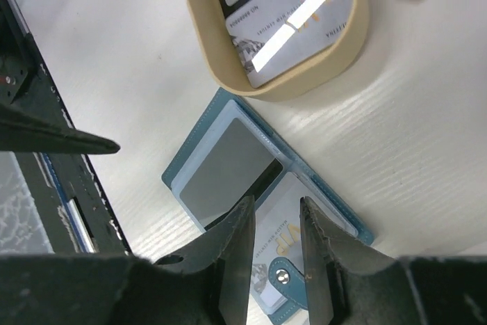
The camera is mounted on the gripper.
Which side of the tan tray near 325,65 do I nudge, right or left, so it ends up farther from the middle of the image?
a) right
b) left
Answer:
b
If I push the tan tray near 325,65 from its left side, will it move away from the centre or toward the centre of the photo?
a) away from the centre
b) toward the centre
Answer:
a
